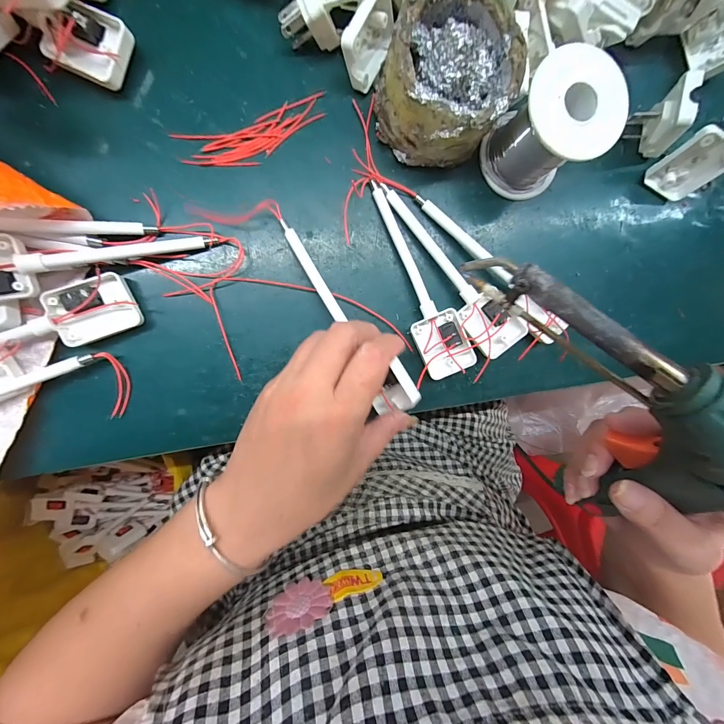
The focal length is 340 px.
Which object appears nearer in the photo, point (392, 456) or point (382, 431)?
point (382, 431)

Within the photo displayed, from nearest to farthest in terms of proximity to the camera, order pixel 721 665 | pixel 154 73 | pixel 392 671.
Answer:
pixel 392 671, pixel 721 665, pixel 154 73

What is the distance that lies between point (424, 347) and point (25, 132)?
1.028 feet

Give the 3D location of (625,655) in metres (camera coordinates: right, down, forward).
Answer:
(0.147, 0.164, 0.188)

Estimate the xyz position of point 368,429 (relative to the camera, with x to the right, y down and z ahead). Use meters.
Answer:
(0.004, 0.045, 0.223)

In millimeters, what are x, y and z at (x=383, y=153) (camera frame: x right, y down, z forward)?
(17, -159, 257)

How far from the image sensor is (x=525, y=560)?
0.245m

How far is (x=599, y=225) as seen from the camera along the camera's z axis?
28.6 centimetres

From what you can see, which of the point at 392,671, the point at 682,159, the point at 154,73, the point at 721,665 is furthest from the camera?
the point at 682,159

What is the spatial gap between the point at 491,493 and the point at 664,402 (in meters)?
0.234

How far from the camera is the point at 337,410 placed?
0.174 m

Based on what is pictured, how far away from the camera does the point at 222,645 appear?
188 mm

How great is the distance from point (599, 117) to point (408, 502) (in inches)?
12.20

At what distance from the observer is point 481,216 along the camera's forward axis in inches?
10.75

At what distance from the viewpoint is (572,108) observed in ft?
0.685

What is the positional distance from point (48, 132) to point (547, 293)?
1.090ft

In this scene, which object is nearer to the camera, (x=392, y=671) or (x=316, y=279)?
(x=392, y=671)

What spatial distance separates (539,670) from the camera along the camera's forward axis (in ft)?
0.554

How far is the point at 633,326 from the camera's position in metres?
0.292

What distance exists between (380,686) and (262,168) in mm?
317

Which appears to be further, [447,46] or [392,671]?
[447,46]

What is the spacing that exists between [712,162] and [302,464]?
380 millimetres

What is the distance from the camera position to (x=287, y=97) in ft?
0.799
